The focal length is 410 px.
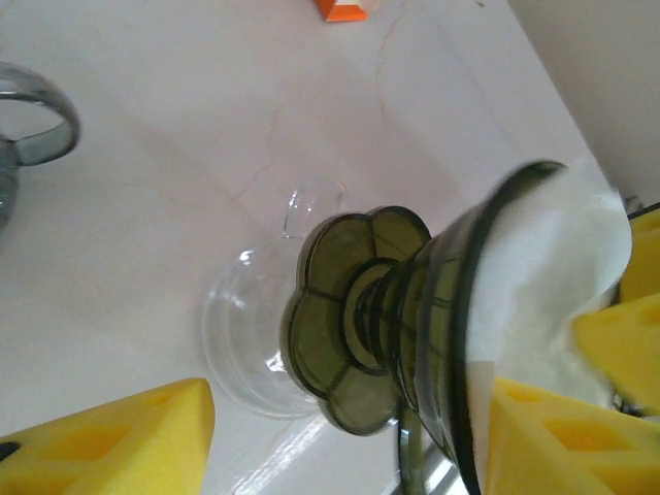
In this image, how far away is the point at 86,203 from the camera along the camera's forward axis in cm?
22.5

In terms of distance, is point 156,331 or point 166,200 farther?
point 166,200

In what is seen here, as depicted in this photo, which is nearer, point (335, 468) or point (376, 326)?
point (376, 326)

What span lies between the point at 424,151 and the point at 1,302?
32.5 centimetres

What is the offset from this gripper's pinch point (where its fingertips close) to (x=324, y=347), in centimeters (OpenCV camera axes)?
(-0.4, 0.4, 6.3)

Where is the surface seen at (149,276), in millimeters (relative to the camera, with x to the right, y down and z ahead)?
(-104, 17, 232)

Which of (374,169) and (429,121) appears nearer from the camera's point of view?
(374,169)

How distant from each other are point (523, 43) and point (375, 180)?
34.8 cm

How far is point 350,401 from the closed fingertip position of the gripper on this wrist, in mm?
68

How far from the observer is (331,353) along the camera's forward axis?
0.516 ft

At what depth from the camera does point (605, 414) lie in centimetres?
7.1

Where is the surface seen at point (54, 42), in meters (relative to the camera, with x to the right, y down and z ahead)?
(-0.164, -0.121, 0.238)

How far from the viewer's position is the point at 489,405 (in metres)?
0.079

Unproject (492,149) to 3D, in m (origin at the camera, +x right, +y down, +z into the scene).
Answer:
(0.171, -0.103, 0.426)

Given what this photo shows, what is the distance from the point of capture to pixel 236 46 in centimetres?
30.0

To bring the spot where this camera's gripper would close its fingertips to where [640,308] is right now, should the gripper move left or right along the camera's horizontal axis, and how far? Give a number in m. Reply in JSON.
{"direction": "right", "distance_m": 0.099}

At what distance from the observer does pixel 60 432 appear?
0.067m

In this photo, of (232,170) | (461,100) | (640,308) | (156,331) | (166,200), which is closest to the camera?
(640,308)

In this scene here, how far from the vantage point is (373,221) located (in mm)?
179

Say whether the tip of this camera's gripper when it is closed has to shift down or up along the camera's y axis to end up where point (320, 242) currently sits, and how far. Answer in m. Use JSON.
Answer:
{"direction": "up", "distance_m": 0.037}

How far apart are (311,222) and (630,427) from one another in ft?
0.793

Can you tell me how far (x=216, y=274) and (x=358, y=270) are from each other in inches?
4.54

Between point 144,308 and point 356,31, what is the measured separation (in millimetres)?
300

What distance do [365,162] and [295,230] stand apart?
0.093 m

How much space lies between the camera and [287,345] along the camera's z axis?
0.508 ft

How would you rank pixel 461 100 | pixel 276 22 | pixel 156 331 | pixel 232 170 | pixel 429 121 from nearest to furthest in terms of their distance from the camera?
pixel 156 331 < pixel 232 170 < pixel 276 22 < pixel 429 121 < pixel 461 100

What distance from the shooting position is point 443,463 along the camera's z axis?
29.8 cm
